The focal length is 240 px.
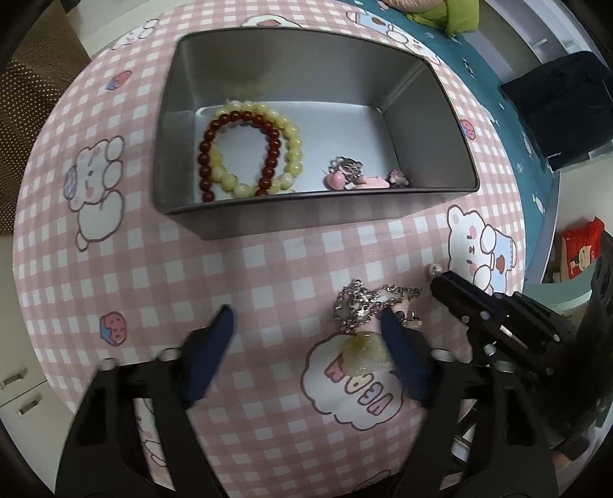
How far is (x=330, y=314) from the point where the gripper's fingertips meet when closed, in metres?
0.017

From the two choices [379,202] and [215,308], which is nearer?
[379,202]

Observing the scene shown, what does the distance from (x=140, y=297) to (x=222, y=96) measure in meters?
0.135

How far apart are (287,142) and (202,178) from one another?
0.057 meters

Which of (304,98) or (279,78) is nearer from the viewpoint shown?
(279,78)

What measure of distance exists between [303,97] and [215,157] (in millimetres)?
75

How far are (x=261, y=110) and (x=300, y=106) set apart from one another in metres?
0.031

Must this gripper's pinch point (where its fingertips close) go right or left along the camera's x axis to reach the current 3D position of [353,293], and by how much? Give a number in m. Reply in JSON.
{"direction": "right", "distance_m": 0.029}

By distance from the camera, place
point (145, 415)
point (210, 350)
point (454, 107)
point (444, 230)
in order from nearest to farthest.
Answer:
point (210, 350), point (145, 415), point (444, 230), point (454, 107)

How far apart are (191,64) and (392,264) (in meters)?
0.173

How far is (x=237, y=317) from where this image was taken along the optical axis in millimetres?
126

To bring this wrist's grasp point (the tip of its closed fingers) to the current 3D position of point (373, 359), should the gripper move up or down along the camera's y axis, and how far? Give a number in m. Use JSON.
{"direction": "down", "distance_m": 0.039}

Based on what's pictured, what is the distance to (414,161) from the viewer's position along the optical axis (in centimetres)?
14.2

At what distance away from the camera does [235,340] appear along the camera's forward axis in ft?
0.407

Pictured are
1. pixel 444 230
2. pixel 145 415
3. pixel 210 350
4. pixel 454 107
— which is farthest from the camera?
pixel 454 107

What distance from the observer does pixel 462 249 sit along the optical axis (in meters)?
0.171

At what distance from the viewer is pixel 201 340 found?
77 millimetres

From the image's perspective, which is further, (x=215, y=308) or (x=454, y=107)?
(x=454, y=107)

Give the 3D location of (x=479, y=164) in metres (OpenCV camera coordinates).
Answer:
(0.183, -0.087, 0.190)

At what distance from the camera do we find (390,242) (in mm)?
153

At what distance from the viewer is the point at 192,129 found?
0.391 feet

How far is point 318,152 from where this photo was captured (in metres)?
0.145

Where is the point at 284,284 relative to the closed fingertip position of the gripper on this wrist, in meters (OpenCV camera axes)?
(-0.013, -0.013, 0.003)

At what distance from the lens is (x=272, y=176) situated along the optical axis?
0.126m

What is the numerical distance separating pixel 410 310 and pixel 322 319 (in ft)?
0.217

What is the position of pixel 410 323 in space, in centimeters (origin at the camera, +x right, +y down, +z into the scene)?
(7.1, 5.3, 14.5)

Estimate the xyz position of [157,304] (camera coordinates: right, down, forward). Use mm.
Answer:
(-88, 34, 115)
